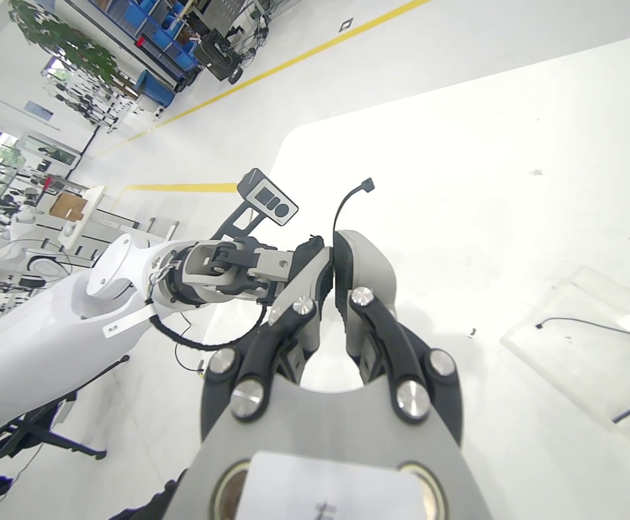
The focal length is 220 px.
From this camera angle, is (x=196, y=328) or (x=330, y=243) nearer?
(x=330, y=243)

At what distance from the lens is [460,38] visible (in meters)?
1.316

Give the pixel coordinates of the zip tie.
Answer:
[366,185]

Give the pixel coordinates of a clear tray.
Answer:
[590, 354]

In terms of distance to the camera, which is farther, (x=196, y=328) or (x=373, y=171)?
(x=196, y=328)

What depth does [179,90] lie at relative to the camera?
4.258 m

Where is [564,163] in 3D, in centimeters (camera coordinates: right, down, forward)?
(27.4, -9.5, 26.1)

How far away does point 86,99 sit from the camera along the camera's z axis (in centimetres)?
436.4

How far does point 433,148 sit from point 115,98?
22.118ft

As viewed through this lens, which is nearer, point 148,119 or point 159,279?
point 159,279

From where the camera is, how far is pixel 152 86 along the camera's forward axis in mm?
4073

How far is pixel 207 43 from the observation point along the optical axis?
284.0 cm

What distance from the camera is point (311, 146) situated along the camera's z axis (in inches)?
20.89

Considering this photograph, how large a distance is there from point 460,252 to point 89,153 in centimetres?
761.4

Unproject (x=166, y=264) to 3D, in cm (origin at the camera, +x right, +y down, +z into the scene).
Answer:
(-16.1, 2.1, 21.0)

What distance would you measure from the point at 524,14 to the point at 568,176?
5.358 feet

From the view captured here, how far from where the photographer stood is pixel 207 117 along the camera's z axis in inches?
123.55

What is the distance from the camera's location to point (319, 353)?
0.329 m

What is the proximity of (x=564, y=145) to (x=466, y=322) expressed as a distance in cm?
24.6
